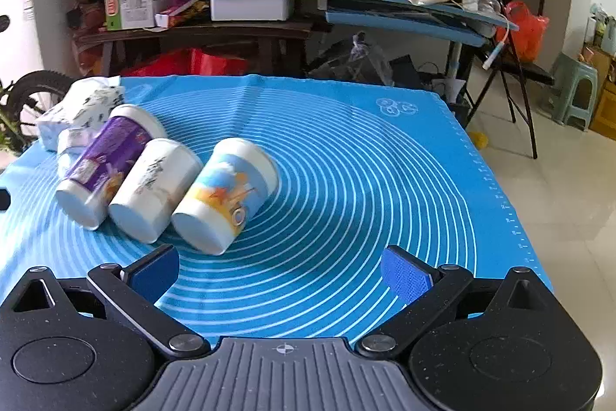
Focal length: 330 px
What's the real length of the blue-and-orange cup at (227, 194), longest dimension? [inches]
3.8 in.
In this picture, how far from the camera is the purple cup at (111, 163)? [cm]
26.8 cm.
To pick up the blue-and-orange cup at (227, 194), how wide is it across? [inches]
2.1 in.
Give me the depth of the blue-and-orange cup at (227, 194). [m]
0.239 m.
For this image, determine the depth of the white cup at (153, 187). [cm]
24.4 cm.
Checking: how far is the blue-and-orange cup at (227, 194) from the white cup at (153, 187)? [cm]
6.2 cm.
